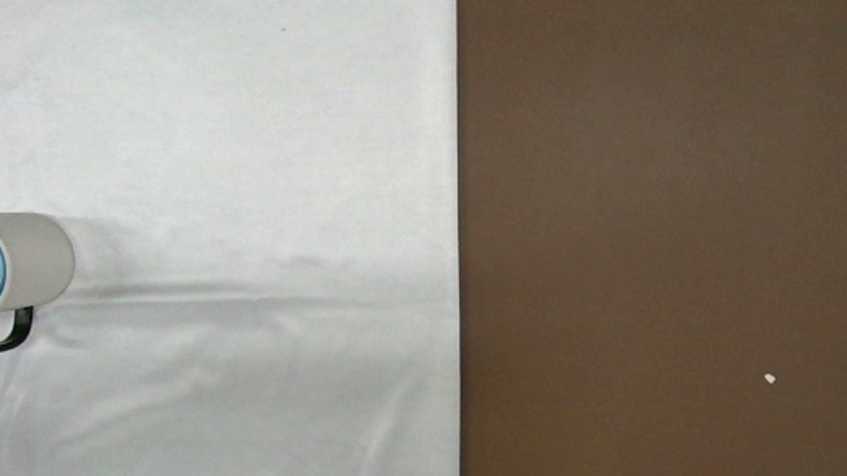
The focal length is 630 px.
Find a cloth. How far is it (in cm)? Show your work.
Position in the image: (224, 108)
Edges: (65, 293), (456, 293)
Apparent span = 456 − 65 = 391 px
Real span ≈ 37.9 cm
Depth = focal length × real span ÷ apparent span = 630 × 37.9 ÷ 391 = 61.1 cm
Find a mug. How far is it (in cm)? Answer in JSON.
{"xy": [20, 250], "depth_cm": 53.1}
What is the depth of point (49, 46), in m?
0.572
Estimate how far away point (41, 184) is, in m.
0.588
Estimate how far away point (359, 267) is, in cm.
58.9
